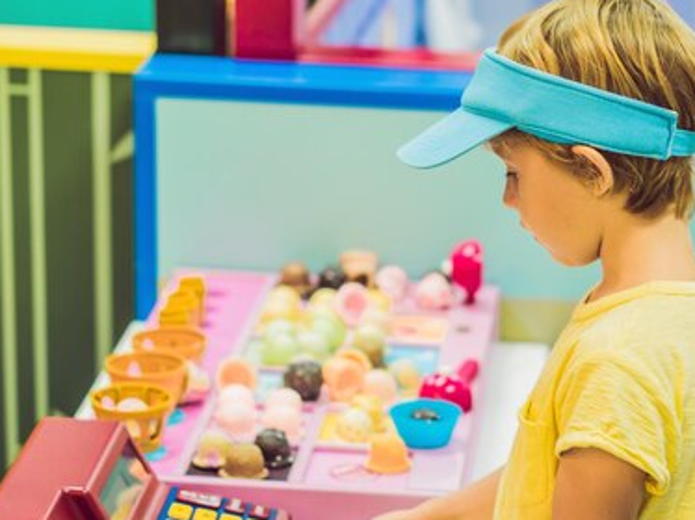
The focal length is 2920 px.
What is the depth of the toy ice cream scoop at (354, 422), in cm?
258.2
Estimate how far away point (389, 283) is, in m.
2.950
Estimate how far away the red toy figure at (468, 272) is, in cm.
292.6
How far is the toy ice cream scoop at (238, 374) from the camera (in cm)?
267.5
